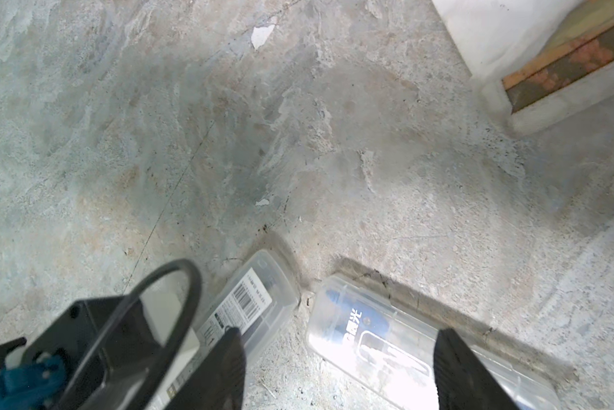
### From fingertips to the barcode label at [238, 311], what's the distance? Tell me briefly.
15.0 cm in a straight line.

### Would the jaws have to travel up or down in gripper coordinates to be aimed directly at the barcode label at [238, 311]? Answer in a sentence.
The gripper should go down.

